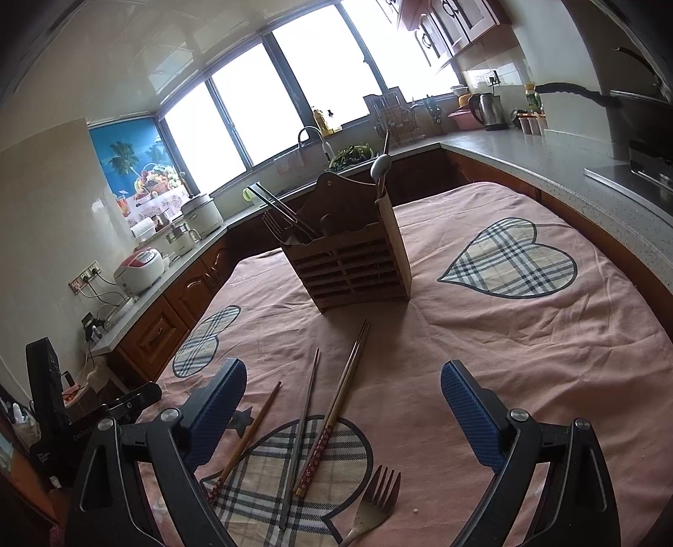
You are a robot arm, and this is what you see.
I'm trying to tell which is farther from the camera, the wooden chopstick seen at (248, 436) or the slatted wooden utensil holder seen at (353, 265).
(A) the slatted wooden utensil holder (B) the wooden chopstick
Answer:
(A)
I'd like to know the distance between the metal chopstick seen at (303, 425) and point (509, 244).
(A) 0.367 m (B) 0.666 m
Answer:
(A)
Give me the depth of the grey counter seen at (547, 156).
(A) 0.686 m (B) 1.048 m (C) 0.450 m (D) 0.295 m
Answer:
(C)
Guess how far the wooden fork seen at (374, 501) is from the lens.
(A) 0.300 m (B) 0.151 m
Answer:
(B)
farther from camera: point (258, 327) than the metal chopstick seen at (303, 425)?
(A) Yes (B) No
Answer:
(A)
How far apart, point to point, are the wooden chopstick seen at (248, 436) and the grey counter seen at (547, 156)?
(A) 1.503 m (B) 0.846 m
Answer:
(B)
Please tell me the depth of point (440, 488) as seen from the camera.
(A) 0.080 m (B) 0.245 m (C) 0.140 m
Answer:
(C)
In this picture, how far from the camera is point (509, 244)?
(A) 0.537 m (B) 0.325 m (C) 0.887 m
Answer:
(B)
